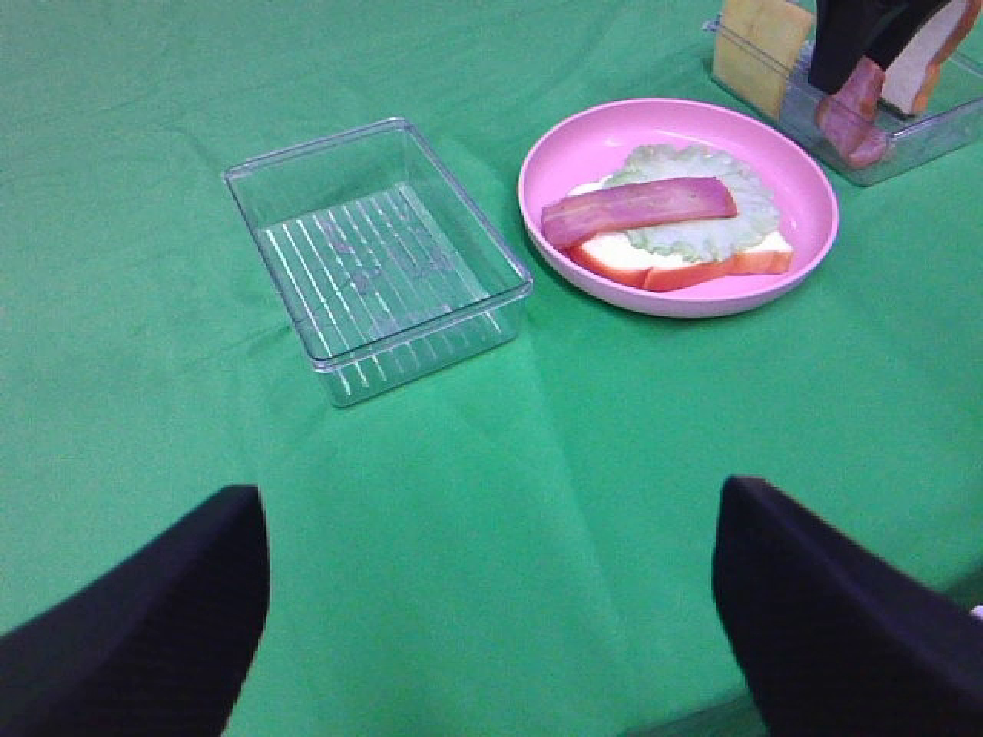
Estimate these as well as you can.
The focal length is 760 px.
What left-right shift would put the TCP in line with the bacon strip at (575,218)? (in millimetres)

right 63 millimetres

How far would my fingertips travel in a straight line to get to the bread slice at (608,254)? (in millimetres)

about 382 millimetres

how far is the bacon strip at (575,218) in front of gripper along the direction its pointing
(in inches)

about 15.6 inches

